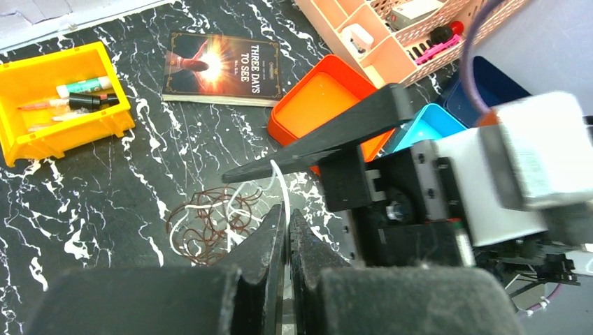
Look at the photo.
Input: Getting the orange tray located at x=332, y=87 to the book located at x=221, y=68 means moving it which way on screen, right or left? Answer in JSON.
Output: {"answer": "left"}
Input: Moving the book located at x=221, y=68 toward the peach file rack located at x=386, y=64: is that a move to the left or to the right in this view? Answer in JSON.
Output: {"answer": "right"}
